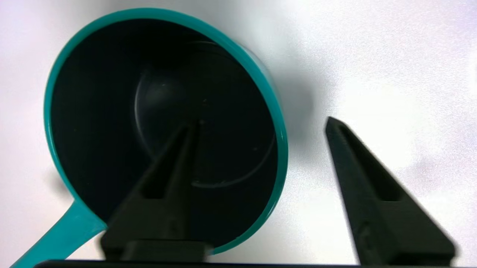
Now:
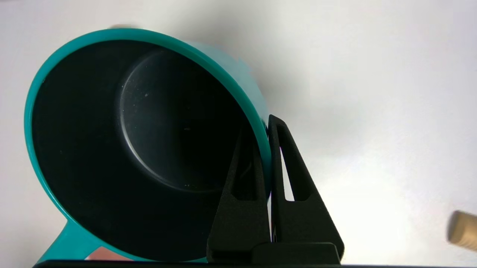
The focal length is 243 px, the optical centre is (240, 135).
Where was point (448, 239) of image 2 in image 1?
out of view
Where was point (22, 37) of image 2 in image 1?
out of view
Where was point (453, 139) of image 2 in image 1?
[438, 185]
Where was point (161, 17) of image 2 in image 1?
out of view
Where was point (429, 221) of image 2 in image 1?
out of view
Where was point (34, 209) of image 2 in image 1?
out of view
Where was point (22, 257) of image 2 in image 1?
out of view
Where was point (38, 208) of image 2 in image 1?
out of view
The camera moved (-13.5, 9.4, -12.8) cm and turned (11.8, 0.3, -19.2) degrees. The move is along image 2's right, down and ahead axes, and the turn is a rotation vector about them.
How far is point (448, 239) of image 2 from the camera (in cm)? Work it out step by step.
Same point in image 1: out of view, so can't triangulate
Depth ≈ 26.3 cm
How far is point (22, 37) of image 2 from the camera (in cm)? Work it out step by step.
Same point in image 1: out of view, so can't triangulate
Depth ≈ 42.5 cm
